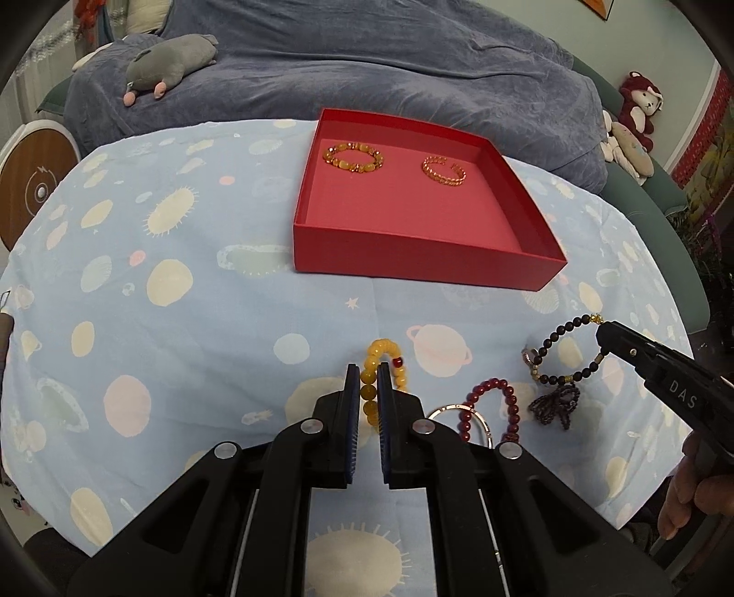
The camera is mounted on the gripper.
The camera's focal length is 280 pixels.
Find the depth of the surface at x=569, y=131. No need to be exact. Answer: Estimated at 81 centimeters.
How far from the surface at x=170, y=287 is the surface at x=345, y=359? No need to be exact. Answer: Just about 15 centimeters.
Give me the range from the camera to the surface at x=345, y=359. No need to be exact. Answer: The surface at x=345, y=359 sits about 19 centimeters away.
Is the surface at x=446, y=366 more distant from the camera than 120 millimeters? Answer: yes
